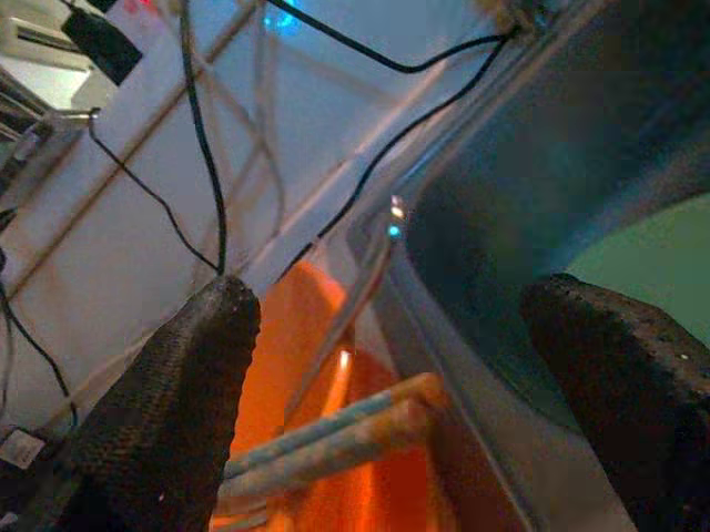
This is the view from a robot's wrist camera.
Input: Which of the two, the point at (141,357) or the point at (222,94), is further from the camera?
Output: The point at (222,94) is farther.
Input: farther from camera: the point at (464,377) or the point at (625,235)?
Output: the point at (625,235)
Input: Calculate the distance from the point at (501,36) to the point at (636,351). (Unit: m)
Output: The distance is about 0.432 m.
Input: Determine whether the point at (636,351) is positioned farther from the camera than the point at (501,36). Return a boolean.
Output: False
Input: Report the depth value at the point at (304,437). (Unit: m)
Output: 0.125 m from the camera.
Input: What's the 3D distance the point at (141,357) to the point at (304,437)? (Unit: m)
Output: About 0.064 m, straight-line.
